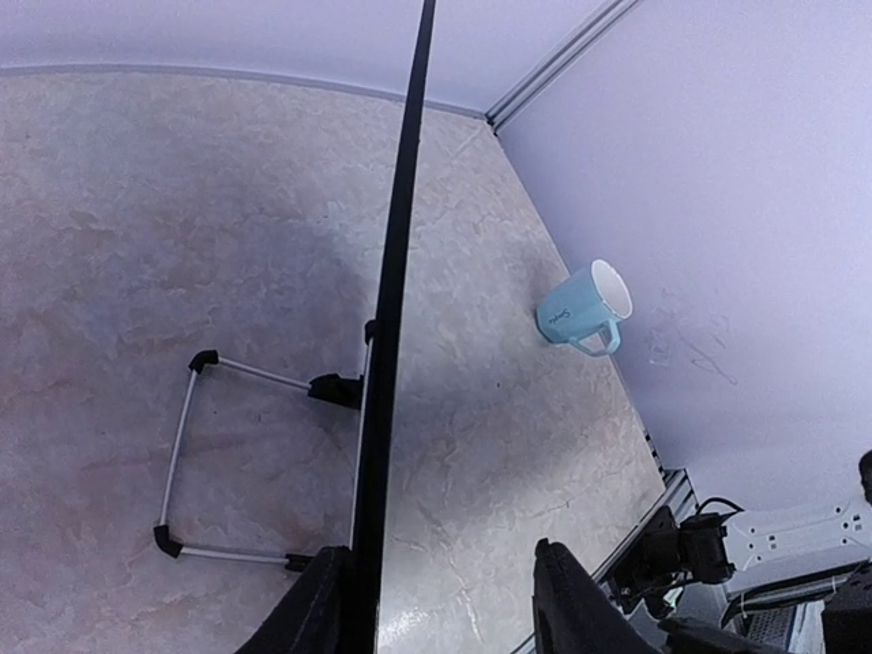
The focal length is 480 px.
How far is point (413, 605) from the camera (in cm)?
36.4
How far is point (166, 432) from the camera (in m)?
0.310
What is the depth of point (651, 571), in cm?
53.8
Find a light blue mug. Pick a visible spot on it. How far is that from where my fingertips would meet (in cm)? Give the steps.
Where the fingertips would meet: at (443, 566), depth ≈ 9.4 cm
Light blue mug: at (589, 305), depth ≈ 56.4 cm
Ahead = object depth - fingertip depth = 56.4 - 9.4 = 47.0 cm
Right of the fingertips ≈ 18.2 cm
Down from the fingertips ≈ -7.7 cm
Straight-line distance = √(ahead² + right² + down²) = √(47.0² + 18.2² + (-7.7)²) = 51.0 cm
